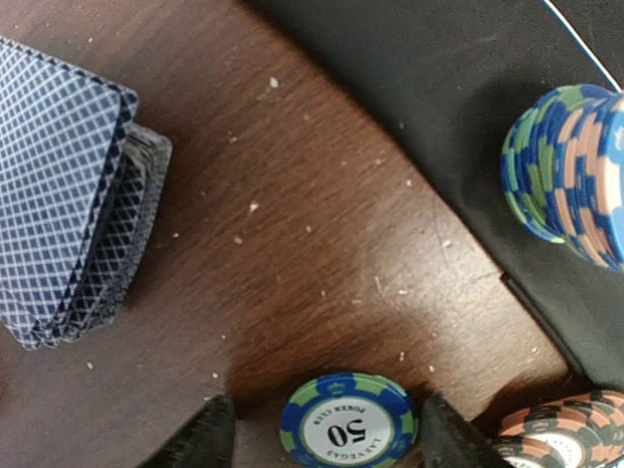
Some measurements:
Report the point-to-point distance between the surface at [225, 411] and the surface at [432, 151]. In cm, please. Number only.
8.8
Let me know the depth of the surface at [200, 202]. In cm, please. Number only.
9.1
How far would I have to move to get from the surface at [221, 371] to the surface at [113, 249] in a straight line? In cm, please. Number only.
4.8
